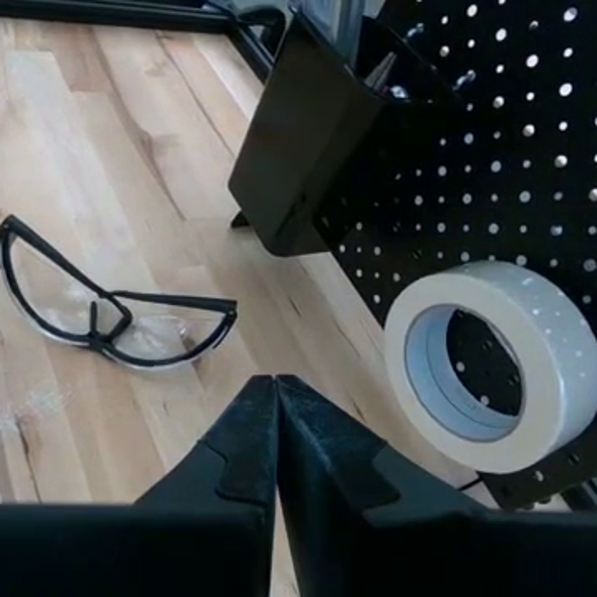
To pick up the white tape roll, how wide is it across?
approx. 0.113m

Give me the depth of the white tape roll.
approx. 0.291m

